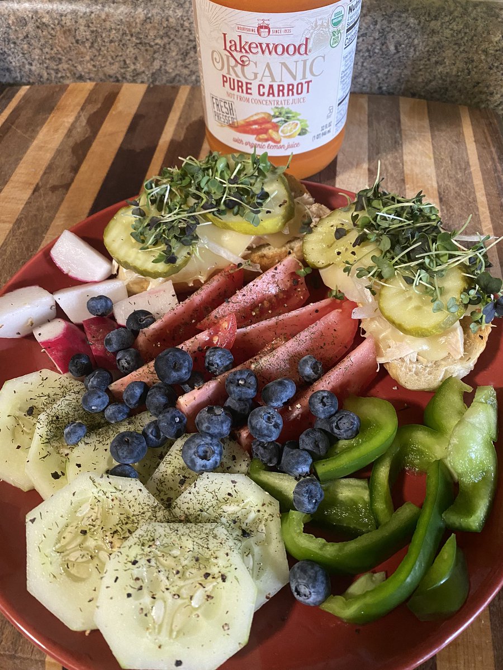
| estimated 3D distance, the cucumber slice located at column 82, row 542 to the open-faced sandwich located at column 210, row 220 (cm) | 16.5 |
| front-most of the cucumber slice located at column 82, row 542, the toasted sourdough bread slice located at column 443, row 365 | cucumber slice |
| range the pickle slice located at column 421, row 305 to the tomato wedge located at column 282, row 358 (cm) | 6.5 |
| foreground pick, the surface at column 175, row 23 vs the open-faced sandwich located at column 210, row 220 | open-faced sandwich located at column 210, row 220 |
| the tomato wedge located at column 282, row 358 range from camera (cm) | 32.4 |
